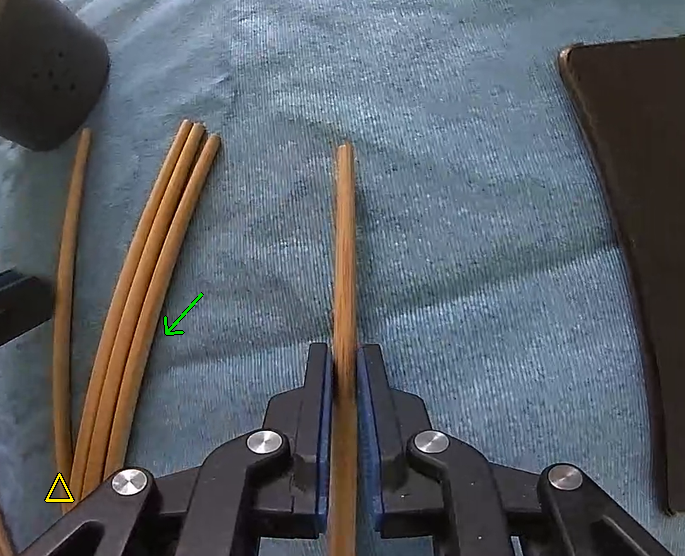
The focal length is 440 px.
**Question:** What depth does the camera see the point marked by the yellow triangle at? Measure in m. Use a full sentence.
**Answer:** The distance from the camera to the point marked by the yellow triangle comes out to 0.157 m.

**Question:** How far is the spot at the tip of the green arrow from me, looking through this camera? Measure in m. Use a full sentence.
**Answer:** Along the camera's viewing axis, the spot at the tip of the green arrow is 0.152 m out.

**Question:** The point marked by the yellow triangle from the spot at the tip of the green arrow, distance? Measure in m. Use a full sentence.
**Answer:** The distance of the point marked by the yellow triangle from the spot at the tip of the green arrow is about 0.107 m.

